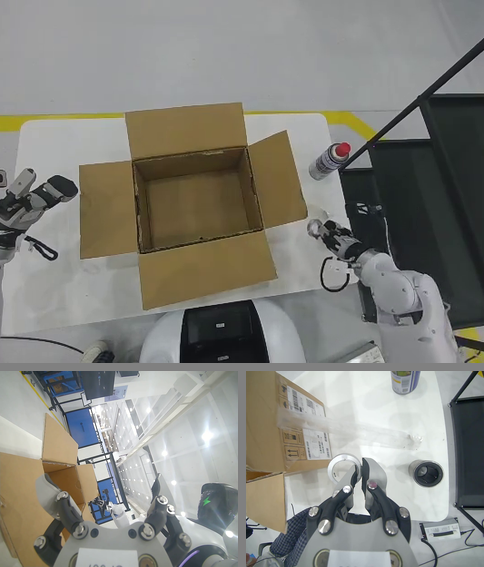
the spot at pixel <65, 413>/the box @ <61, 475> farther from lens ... spot at pixel <65, 413>
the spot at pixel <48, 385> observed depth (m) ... 1.94
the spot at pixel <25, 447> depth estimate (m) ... 0.37
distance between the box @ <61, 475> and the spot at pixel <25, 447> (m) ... 0.20
